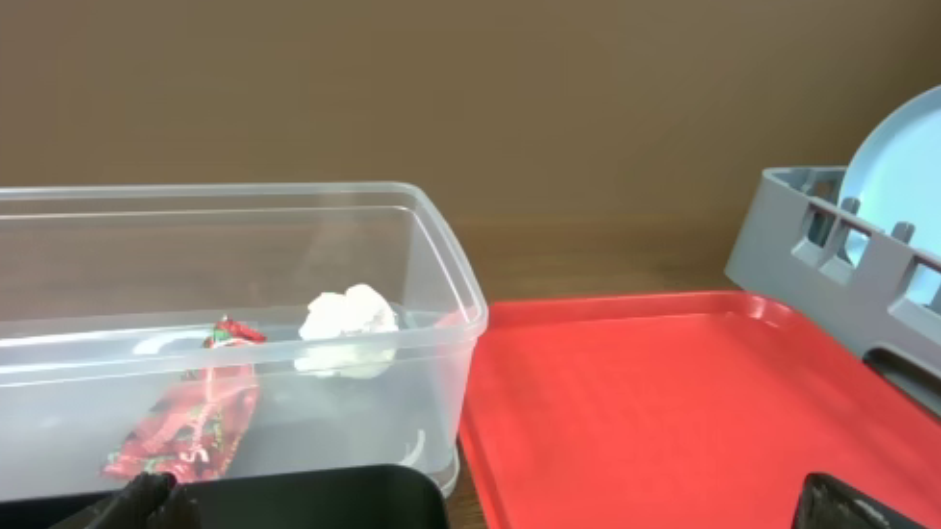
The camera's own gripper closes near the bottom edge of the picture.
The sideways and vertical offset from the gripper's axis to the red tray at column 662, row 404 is 107 mm to the right and 173 mm down.
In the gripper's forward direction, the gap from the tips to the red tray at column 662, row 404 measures 256 mm.
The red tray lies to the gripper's right.
